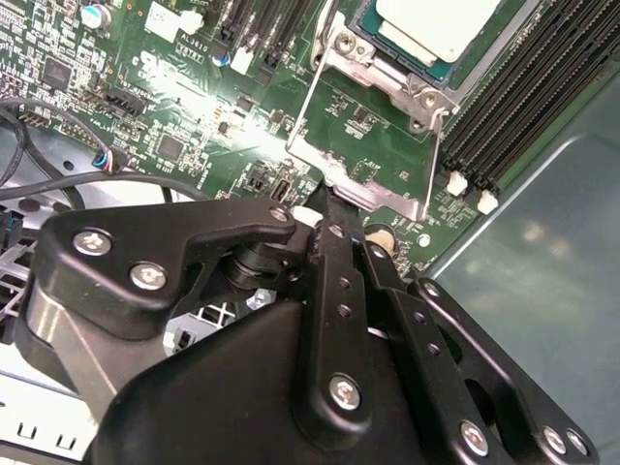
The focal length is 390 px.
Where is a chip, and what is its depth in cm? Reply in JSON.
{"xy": [56, 73], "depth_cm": 17.6}
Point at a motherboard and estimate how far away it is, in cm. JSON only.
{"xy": [436, 97], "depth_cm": 17.4}
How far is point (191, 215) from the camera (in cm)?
9.4
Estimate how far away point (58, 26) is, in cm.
16.5
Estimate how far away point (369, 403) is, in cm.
6.3
